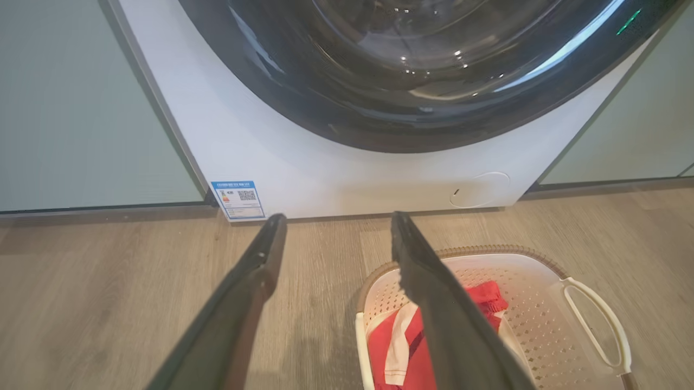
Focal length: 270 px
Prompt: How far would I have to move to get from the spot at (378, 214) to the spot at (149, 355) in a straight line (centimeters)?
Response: 45.5 centimeters

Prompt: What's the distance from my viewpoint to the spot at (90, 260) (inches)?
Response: 18.9 inches

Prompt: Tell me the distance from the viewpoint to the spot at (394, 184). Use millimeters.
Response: 464 millimeters

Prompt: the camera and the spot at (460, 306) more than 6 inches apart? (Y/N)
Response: N

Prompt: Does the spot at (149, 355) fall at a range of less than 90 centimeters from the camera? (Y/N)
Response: Y

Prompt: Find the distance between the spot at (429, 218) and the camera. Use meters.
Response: 0.574 meters

